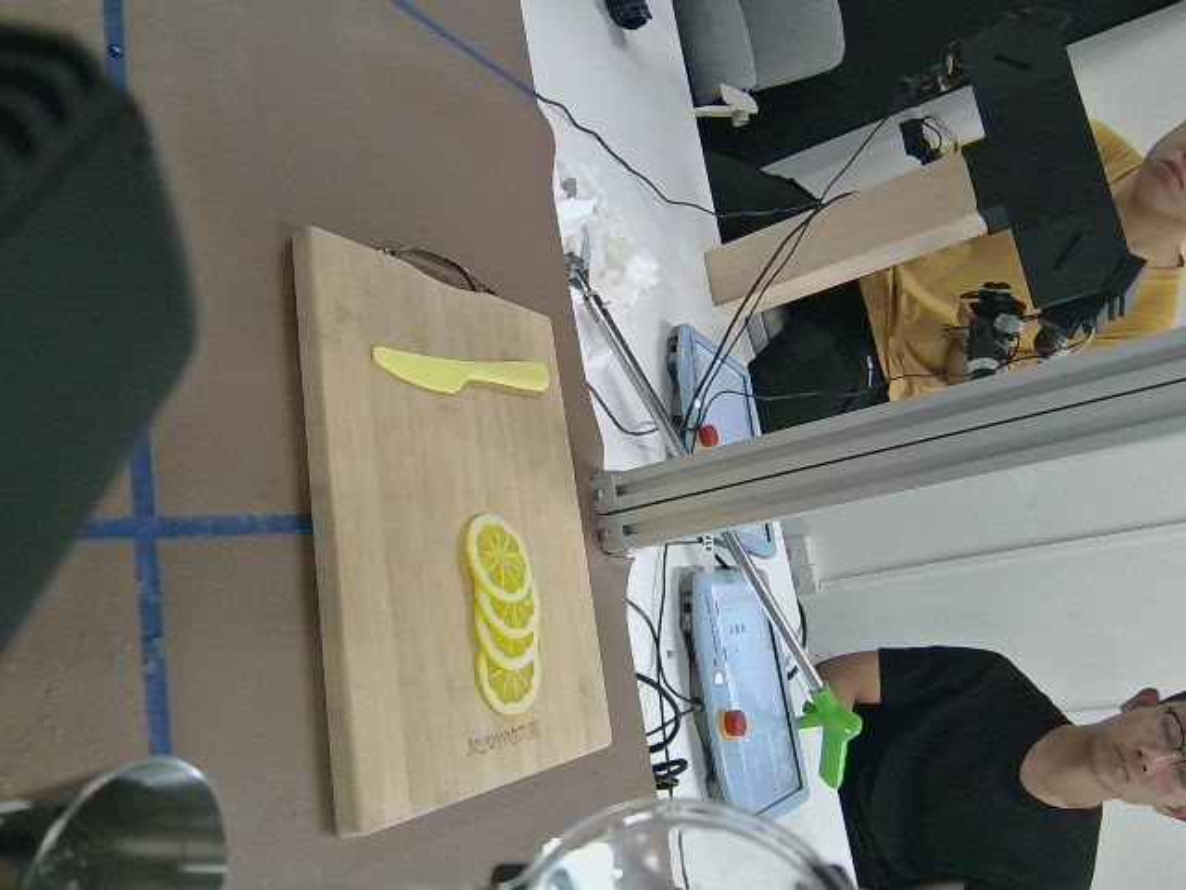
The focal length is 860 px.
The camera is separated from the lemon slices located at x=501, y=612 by 53.2 cm.
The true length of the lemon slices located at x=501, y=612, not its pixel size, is 12.4 cm.
